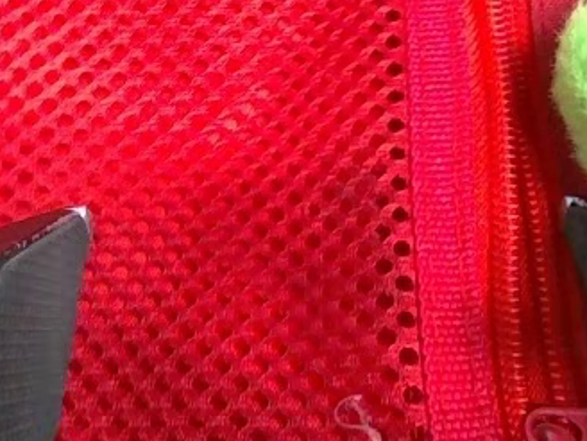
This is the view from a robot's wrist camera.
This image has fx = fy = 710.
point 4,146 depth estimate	4.6 inches.
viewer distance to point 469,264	4.0 inches.
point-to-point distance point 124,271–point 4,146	1.3 inches.
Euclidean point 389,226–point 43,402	2.1 inches.
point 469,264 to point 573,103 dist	1.0 inches.
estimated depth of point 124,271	4.3 inches.
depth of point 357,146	4.3 inches.
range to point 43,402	3.4 inches.
